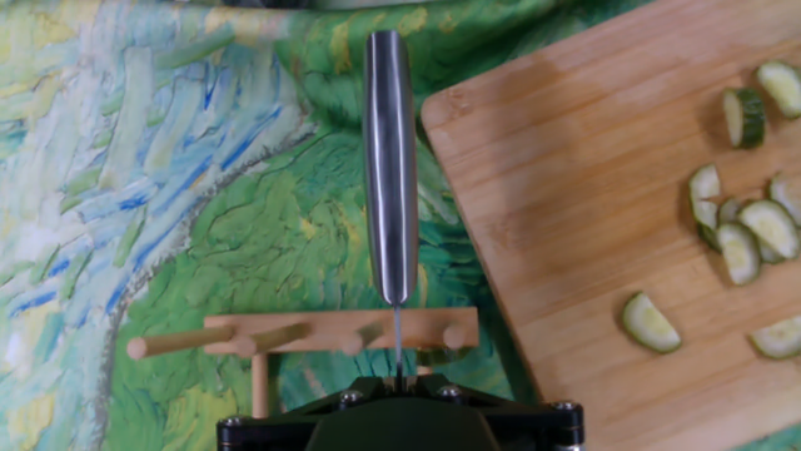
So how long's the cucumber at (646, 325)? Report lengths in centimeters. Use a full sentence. From one end to the other, the cucumber at (646, 325) is roughly 3.3 centimeters.
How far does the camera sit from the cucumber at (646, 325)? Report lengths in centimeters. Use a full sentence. The cucumber at (646, 325) has a depth from the camera of 30.3 centimeters.
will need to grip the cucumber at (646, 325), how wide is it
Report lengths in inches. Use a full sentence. Side to side, the width of the cucumber at (646, 325) is about 0.8 inches.
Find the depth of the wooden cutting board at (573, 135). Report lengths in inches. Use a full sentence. The camera is separated from the wooden cutting board at (573, 135) by 12.5 inches.
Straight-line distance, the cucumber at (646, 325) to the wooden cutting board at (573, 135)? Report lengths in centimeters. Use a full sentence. The wooden cutting board at (573, 135) lies at a distance from the cucumber at (646, 325) of about 11.0 centimeters.
